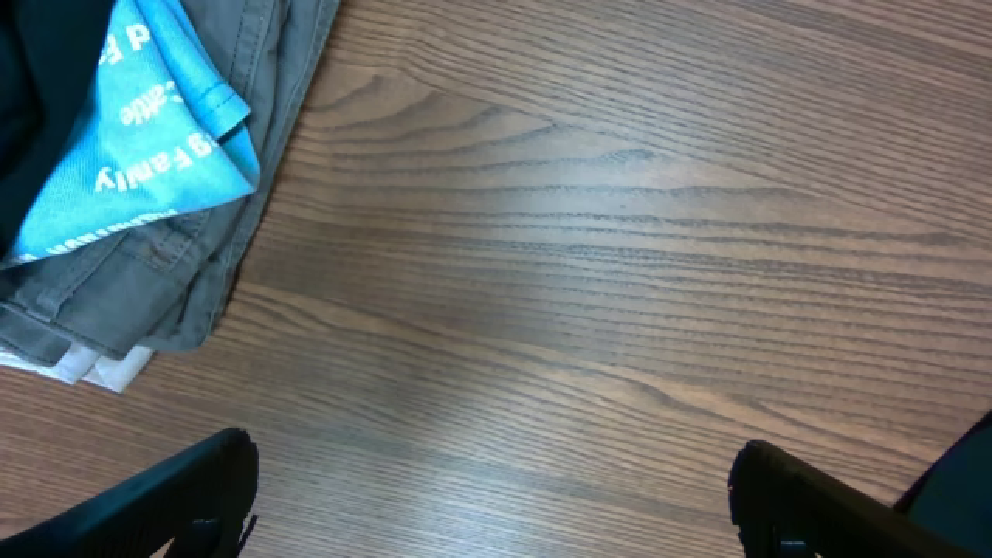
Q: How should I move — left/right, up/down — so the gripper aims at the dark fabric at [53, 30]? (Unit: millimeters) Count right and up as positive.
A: [-146, 74]
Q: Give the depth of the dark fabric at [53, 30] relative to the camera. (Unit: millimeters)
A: 165
